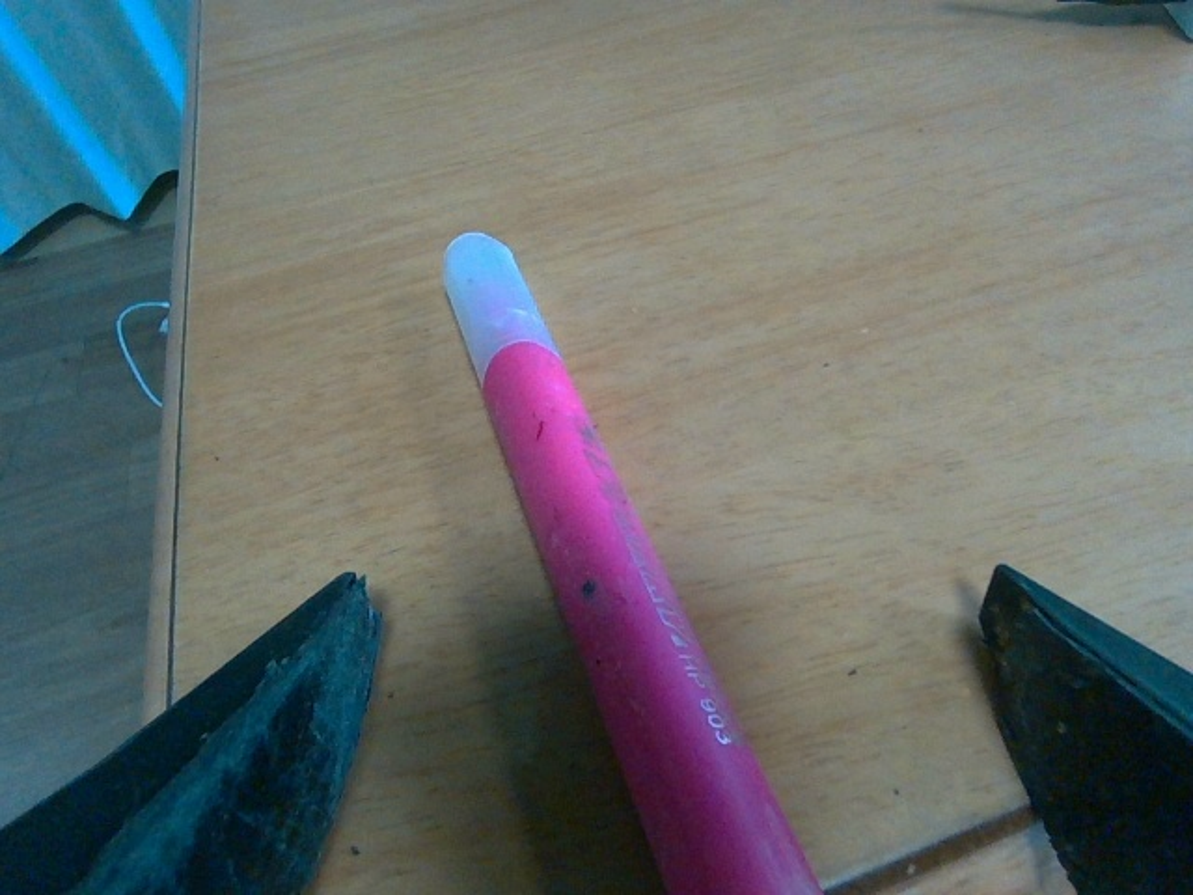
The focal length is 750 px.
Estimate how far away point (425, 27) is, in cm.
26.8
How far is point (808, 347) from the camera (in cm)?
14.3
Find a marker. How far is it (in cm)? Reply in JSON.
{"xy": [718, 830], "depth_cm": 7.9}
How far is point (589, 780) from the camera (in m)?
0.097
